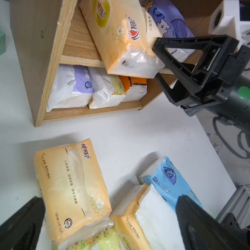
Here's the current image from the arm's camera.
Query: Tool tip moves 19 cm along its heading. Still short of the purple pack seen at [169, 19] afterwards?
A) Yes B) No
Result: A
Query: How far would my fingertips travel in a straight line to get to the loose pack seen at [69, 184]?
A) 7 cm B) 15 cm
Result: B
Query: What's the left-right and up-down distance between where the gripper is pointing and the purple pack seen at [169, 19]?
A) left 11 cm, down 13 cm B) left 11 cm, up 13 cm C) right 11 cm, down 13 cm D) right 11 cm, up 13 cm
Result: D
